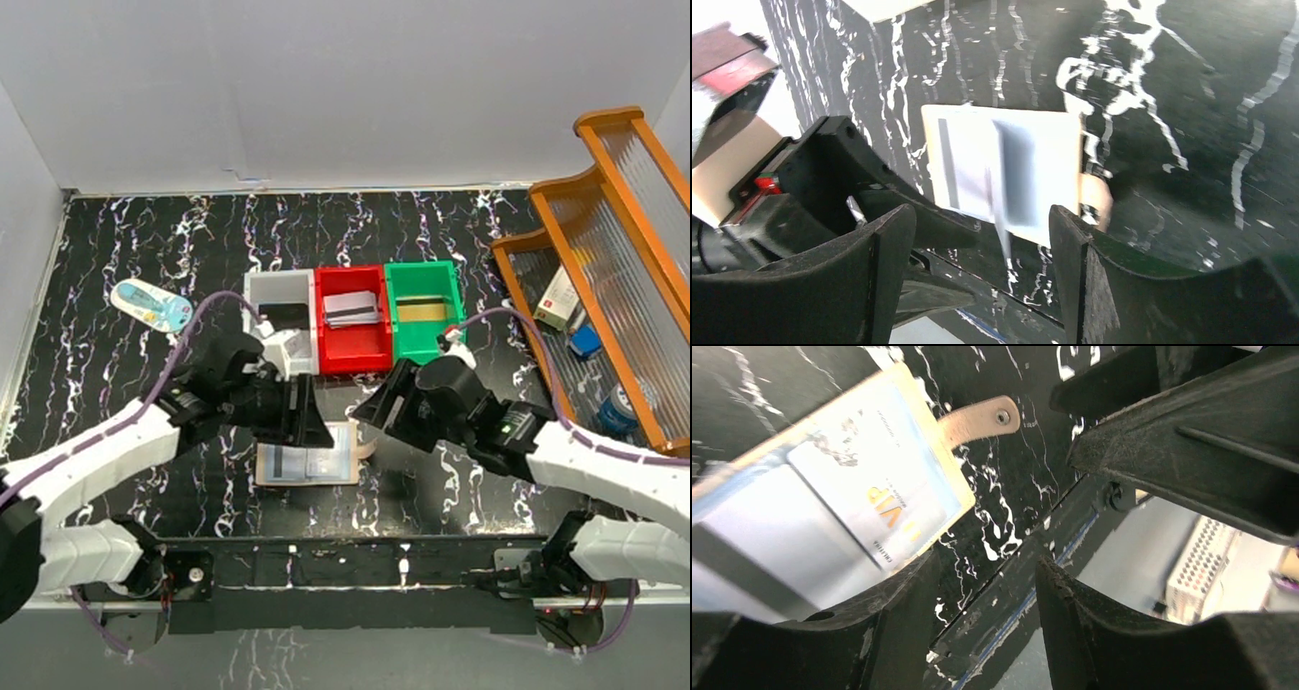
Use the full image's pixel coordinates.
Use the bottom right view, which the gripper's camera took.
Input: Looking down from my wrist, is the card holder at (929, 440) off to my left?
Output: yes
